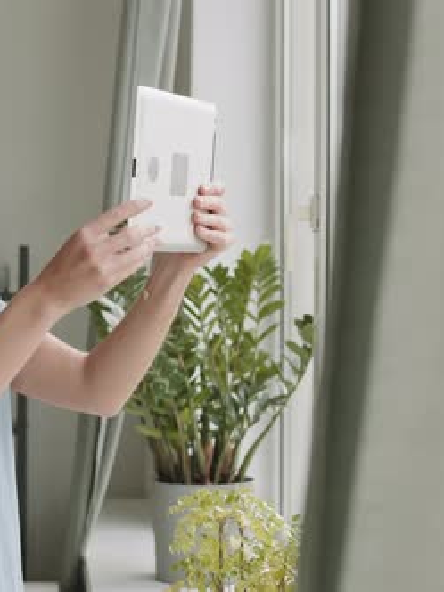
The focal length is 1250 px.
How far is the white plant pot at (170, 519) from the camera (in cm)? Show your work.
Opposite edges: (172, 483), (172, 583)
Real size ~ 19.6 cm
Apparent size = 583 - 483 = 100 px
Depth = focal length * real size / apparent size = 1250 * 19.6 / 100 = 245.0 cm
